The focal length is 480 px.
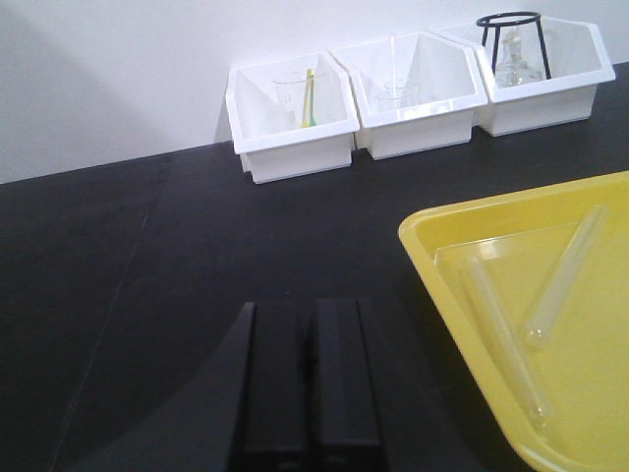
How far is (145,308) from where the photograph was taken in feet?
1.43

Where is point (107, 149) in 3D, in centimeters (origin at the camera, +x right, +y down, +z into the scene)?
(-32.5, -10.9, 79.9)

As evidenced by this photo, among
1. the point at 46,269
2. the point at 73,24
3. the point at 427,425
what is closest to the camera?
the point at 427,425

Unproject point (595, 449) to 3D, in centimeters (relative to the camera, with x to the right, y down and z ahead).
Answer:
(15.0, 12.2, 25.6)

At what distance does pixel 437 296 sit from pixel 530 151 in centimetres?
33.5

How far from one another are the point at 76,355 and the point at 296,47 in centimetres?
55.3

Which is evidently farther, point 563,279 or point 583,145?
point 583,145

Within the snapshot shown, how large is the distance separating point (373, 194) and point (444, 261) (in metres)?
0.16

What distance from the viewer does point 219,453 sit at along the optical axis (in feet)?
0.21

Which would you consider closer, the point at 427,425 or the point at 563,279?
the point at 427,425

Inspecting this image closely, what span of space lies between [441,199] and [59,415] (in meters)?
0.40

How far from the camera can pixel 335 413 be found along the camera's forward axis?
3.06 inches

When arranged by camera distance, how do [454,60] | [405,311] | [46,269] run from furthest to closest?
[454,60] > [46,269] > [405,311]

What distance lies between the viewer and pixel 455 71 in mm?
641

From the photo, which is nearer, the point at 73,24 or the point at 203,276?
the point at 203,276

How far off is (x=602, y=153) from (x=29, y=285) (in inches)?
24.92

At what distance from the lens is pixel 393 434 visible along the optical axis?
72 mm

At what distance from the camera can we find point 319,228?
19.97 inches

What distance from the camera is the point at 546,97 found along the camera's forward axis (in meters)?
0.61

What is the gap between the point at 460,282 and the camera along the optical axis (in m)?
0.39

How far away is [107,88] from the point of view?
2.478 ft

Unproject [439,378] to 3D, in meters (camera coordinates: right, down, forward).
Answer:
(0.085, 0.103, 0.311)

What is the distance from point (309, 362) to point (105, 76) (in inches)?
30.04
